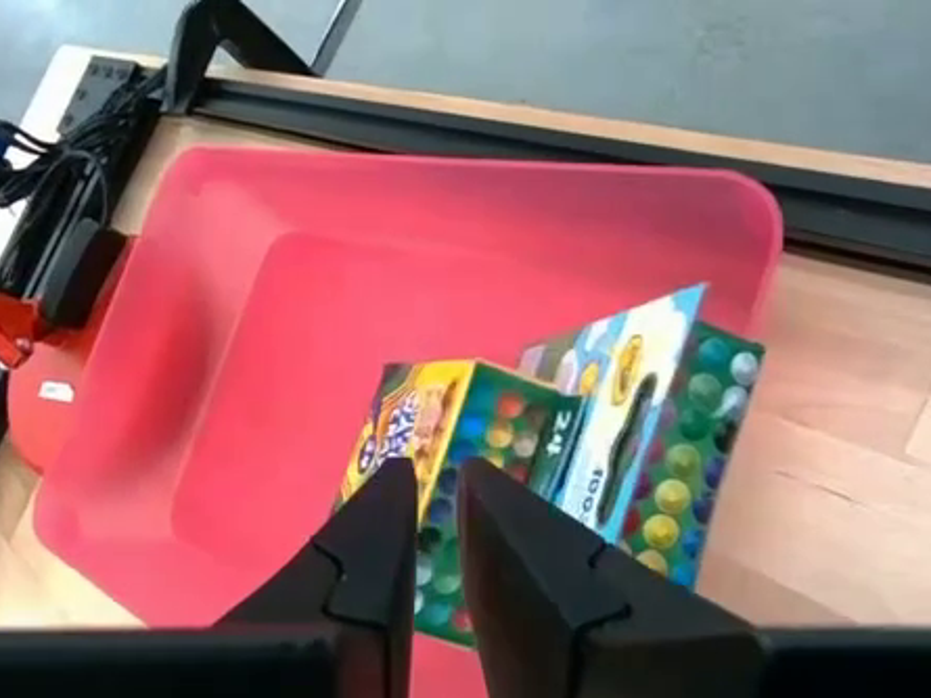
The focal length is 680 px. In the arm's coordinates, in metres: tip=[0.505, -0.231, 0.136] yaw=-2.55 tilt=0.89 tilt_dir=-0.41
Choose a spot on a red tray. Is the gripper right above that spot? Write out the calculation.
Red tray: pixel (235, 314)
Where the gripper would land: (653, 554)
Gap right in the image ≈ -0.188 m
Gap up in the image ≈ 0.130 m
Image right, in the arm's axes = (cos(yaw), sin(yaw)) = (cos(-2.55), sin(-2.55)) = (-0.830, -0.558)
Image up, in the arm's axes = (-sin(yaw), cos(yaw)) = (0.558, -0.830)
Move = gap right × image right + gap up × image up = -0.188 × (-0.830, -0.558) + 0.130 × (0.558, -0.830) = (0.229, -0.003) m
Target = tip + move = (0.505, -0.231) + (0.229, -0.003) = (0.734, -0.234) m
Length of the move = √(0.229² + (-0.003)²) = 0.229 m
Lined up (within 0.02 m)? 0.229 ≥ 0.02, so no
